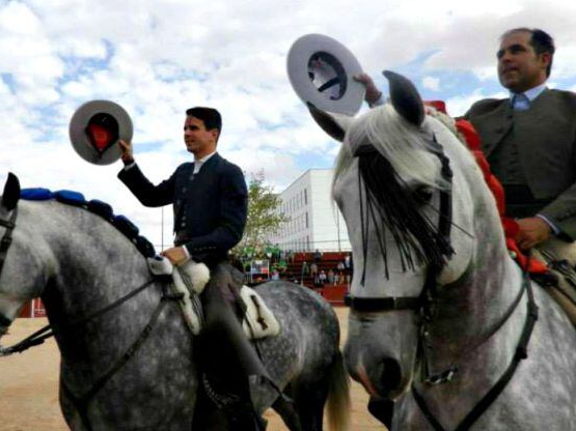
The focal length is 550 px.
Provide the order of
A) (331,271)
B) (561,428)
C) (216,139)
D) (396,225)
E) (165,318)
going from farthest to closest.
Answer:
(331,271)
(216,139)
(165,318)
(561,428)
(396,225)

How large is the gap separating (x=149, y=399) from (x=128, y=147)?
202cm

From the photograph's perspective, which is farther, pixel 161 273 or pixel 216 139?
pixel 216 139

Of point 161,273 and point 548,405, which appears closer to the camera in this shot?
point 548,405

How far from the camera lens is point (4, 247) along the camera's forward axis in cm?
287

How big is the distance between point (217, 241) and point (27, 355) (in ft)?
36.7

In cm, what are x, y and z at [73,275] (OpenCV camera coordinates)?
(-128, 35, 321)

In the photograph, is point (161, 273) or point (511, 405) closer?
point (511, 405)

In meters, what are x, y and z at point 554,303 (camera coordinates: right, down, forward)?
(1.10, 0.36, 2.34)

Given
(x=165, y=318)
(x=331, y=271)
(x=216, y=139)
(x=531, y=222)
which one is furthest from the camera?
(x=331, y=271)

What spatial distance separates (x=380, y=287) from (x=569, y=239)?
122 cm

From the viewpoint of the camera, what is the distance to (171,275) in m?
3.57

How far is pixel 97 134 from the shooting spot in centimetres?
407

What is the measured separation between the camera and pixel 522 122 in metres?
2.63

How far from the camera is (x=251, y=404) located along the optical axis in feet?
11.9

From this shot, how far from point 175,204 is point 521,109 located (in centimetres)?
248

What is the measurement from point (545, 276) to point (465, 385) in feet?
2.09

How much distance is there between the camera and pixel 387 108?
1855 mm

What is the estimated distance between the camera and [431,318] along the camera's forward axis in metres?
1.71

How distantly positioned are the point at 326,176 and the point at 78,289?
68.4 m

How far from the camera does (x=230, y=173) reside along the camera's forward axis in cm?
400

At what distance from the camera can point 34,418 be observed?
6.71 m

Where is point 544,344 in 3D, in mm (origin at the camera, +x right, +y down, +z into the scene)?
(964, 487, 2129)
